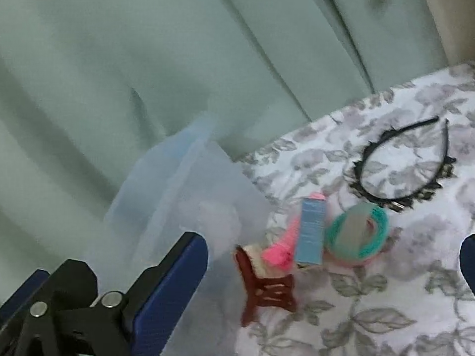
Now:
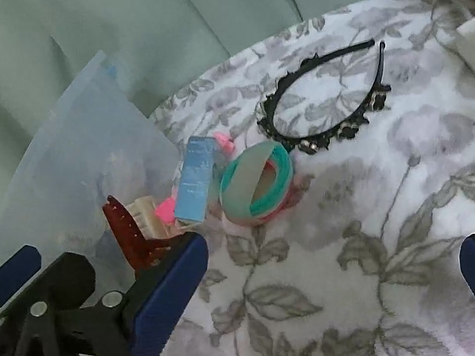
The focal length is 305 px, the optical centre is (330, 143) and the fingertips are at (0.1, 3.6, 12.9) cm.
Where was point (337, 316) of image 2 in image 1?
[427, 325]
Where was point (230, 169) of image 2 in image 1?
[334, 223]
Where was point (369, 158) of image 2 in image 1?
[443, 214]
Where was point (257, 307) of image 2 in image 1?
[363, 325]
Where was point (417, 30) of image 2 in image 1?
[472, 108]
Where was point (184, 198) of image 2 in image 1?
[303, 247]
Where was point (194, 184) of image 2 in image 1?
[311, 236]
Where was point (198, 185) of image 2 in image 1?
[314, 237]
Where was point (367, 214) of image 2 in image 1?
[445, 255]
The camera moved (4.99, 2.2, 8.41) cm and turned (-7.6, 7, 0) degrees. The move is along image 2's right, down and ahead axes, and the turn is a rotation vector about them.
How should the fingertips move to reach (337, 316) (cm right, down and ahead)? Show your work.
In image 1: (427, 325)
Lens distortion: too large to triangulate
Depth: about 16.2 cm
Right of the camera: about 0.4 cm
Down from the camera: about 10.4 cm
Offset = (right, down, depth) - fingertips = (0.4, 10.4, 16.2) - (0.1, 3.6, 12.9) = (0.3, 6.8, 3.3) cm
Between the fingers? no
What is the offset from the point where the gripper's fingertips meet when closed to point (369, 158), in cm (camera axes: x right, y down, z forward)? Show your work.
In image 1: (443, 214)
Lens distortion: too large to triangulate
Depth: about 22.6 cm
Right of the camera = (x - centre x) * depth / focal length = (369 - 330) * 22.6 / 305 = 2.9 cm
Down from the camera = (y - centre y) * depth / focal length = (158 - 143) * 22.6 / 305 = 1.1 cm
Offset = (right, down, depth) - fingertips = (2.9, 1.1, 22.6) - (0.1, 3.6, 12.9) = (2.8, -2.5, 9.7) cm
Between the fingers? no
